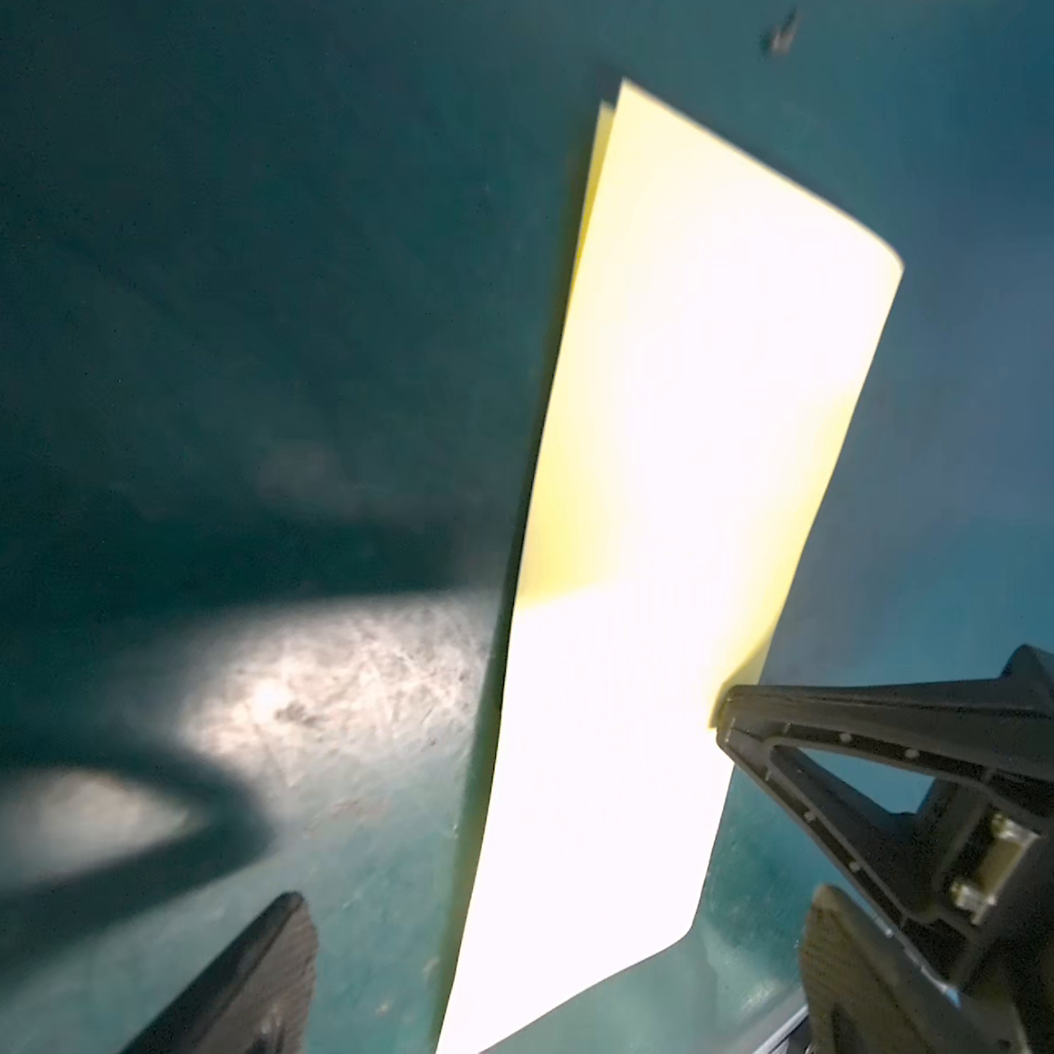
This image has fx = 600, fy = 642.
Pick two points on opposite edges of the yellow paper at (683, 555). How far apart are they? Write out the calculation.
Actual size ~ 21.4 cm
Edges: (605, 977), (757, 162)
Size in pixels = sqrt((757 - 605)**2 + (977 - 162)**2) = 829 px
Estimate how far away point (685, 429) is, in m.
0.13
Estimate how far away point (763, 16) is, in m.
0.11
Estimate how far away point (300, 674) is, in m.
0.10
